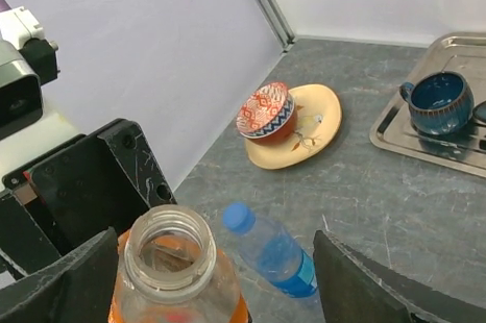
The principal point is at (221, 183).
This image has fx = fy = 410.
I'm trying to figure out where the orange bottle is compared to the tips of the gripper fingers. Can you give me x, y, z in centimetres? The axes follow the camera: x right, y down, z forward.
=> (-1.3, 2.6, -0.6)
